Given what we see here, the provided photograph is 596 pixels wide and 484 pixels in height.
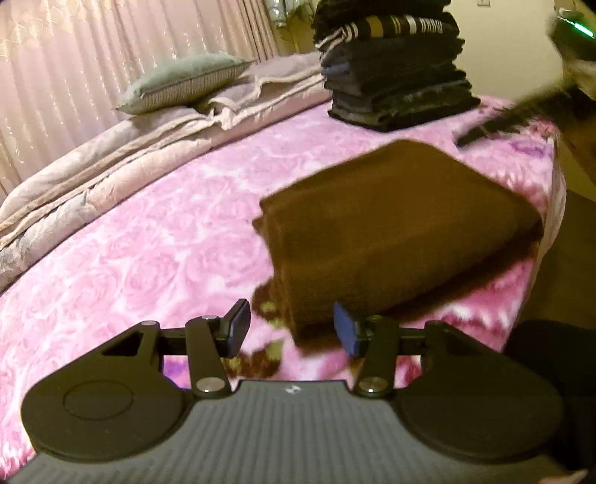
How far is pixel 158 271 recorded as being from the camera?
1.113ft

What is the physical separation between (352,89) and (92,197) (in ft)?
2.256

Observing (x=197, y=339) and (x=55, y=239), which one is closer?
(x=197, y=339)

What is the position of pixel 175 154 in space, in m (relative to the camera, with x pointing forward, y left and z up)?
(0.676, 0.321, 0.239)

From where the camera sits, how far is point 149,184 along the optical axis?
0.664 meters

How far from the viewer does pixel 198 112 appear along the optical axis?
0.782 m

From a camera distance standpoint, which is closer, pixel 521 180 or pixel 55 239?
pixel 521 180

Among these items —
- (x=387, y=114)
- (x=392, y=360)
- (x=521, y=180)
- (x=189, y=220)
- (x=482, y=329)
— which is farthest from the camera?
(x=387, y=114)

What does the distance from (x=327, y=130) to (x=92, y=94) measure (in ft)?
5.422

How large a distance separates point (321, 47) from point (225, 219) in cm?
55.0

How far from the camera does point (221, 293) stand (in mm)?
274

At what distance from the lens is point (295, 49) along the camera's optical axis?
80.24 inches

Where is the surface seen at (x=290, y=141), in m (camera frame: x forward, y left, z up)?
(0.644, 0.011, 0.246)

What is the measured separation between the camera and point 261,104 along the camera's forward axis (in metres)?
0.795

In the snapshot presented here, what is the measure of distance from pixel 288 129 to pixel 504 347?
73.1 cm

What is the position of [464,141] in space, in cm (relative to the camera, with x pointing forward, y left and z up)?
(22.4, -16.6, 10.0)

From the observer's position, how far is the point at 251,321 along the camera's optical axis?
23.6 cm

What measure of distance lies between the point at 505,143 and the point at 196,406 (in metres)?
0.610

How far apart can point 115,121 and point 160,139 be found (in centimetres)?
125.9

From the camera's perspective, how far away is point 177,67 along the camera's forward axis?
0.659 m

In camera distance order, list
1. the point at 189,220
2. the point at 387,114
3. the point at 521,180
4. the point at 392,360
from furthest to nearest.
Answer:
1. the point at 387,114
2. the point at 189,220
3. the point at 521,180
4. the point at 392,360

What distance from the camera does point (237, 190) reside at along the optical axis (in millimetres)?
486
